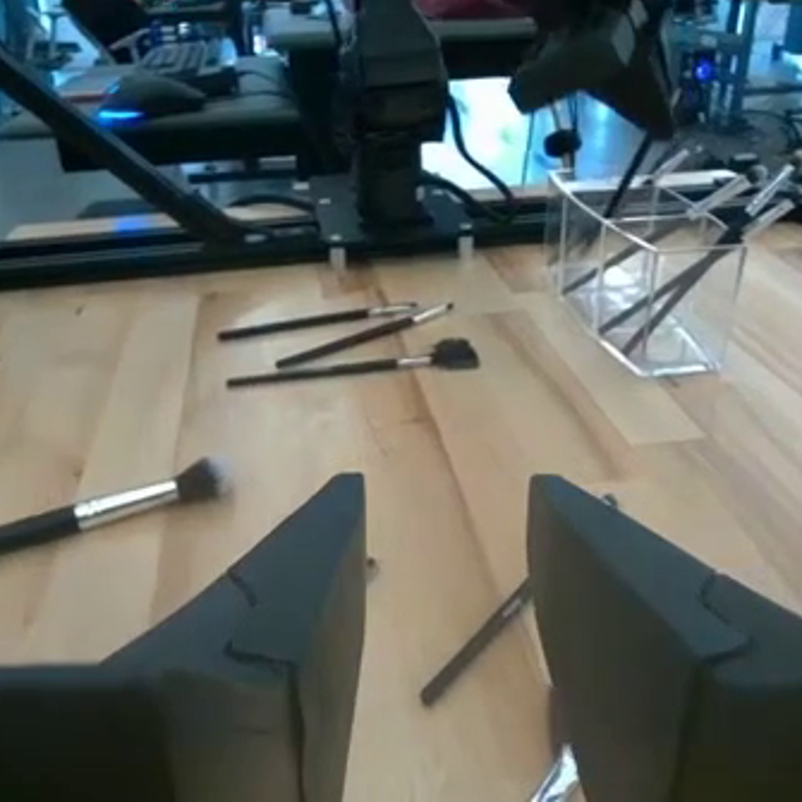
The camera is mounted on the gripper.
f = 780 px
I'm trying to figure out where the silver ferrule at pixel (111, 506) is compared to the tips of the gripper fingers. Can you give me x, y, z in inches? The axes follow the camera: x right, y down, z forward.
(-5.2, 1.6, 9.7)
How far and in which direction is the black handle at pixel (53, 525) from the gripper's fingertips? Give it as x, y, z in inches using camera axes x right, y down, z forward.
(-6.1, 1.9, 9.3)
